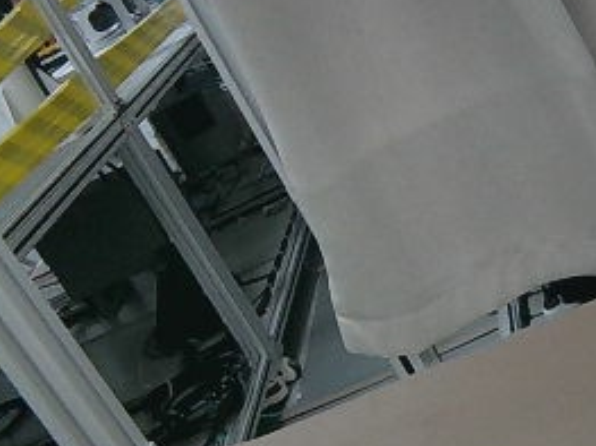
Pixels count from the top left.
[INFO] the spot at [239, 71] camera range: 113.6 cm
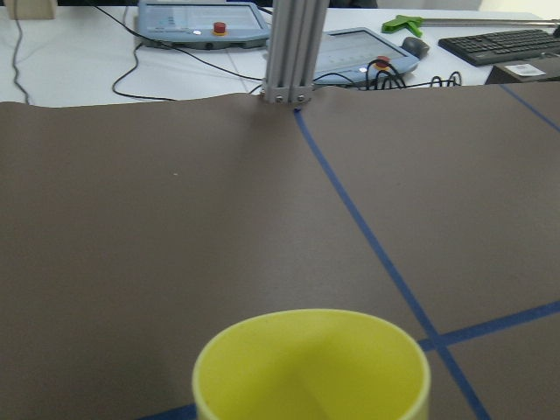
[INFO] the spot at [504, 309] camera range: 35.7 cm
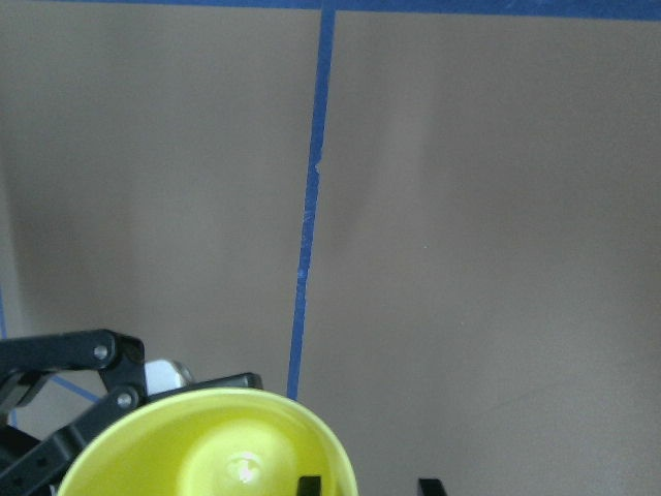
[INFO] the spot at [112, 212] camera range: 43.5 cm
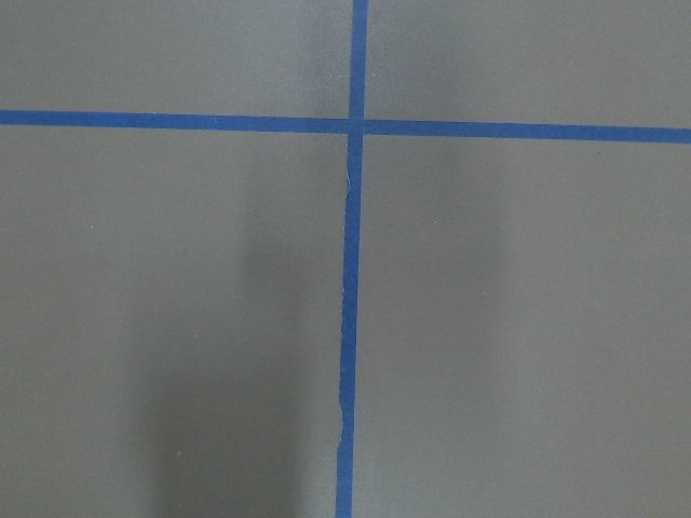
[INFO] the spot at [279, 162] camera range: 33.1 cm
